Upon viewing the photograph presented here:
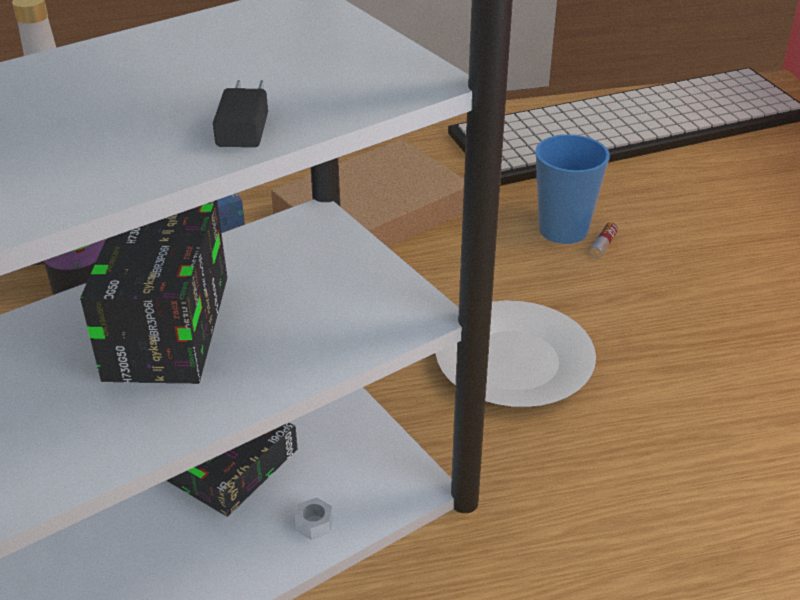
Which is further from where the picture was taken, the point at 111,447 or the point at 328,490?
the point at 328,490

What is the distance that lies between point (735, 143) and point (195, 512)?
799mm

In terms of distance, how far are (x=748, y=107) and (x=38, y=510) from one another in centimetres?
101.0

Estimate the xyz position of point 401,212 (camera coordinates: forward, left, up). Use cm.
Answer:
(106.4, -0.2, 9.0)

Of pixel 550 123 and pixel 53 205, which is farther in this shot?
pixel 550 123

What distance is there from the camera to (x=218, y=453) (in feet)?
2.013

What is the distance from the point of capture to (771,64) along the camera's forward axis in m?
3.415

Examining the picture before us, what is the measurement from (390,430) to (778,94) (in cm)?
75.7

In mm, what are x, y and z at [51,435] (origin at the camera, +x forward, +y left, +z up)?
(611, 206, -80)

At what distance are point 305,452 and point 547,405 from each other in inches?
8.43

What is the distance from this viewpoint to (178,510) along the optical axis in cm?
78.7

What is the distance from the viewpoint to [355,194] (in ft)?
3.579

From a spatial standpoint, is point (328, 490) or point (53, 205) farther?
point (328, 490)

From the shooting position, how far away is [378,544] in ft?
2.516

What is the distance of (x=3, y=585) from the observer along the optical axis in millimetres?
734

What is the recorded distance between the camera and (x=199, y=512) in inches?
30.92

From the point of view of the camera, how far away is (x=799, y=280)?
102.9 centimetres
